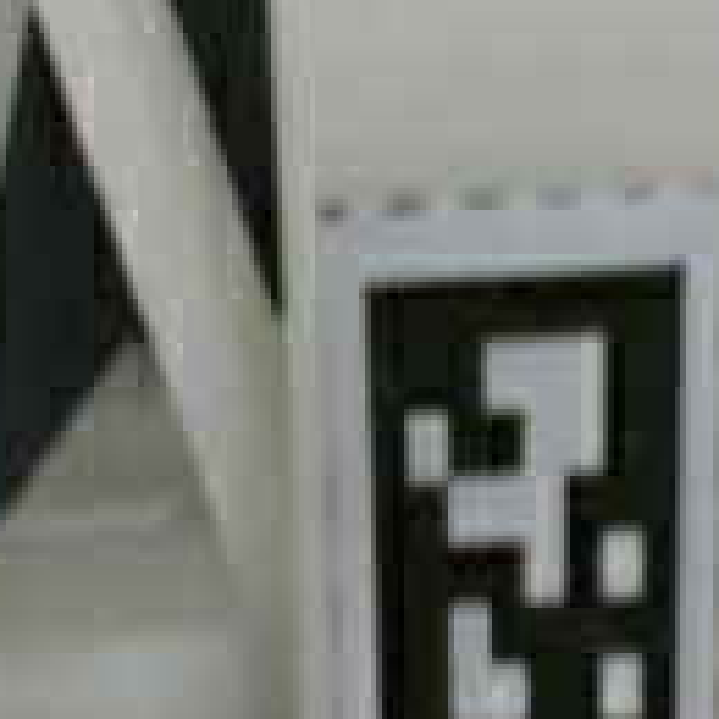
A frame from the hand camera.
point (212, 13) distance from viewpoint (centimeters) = 21
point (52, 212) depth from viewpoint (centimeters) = 22
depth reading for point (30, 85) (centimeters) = 22
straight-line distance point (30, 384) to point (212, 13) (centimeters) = 7
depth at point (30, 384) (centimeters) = 23
